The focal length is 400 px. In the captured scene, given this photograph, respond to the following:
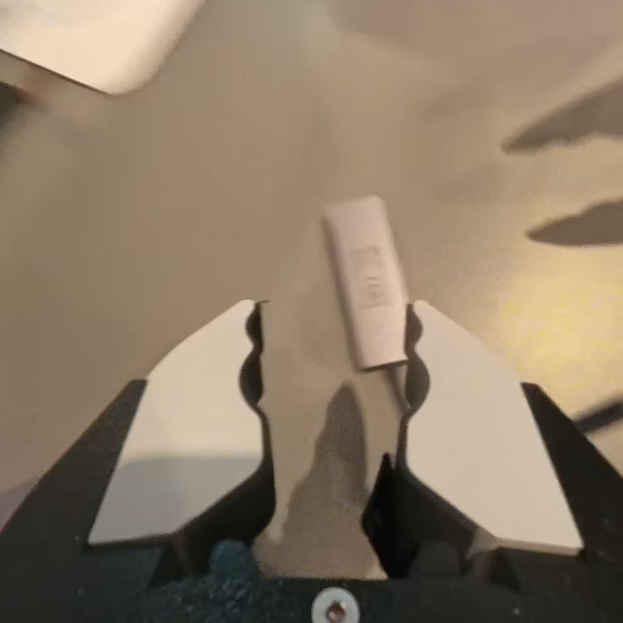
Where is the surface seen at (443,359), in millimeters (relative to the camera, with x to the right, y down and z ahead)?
(33, 12, 98)

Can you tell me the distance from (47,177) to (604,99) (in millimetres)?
385

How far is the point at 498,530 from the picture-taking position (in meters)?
0.059

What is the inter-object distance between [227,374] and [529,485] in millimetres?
65

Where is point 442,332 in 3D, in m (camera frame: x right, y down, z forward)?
(0.036, 0.006, 0.108)

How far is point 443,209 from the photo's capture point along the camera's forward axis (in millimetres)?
247

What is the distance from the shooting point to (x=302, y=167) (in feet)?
0.909

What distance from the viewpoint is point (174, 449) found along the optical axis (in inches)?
2.98

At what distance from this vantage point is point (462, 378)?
9.1 cm

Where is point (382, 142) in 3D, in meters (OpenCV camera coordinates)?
(0.048, -0.110, 0.269)

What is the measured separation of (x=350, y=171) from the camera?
0.881 ft

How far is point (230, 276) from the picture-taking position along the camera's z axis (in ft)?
0.873

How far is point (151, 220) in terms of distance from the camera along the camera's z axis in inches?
11.46

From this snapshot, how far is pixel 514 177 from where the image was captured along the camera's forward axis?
24.3 cm

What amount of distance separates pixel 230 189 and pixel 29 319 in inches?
6.50
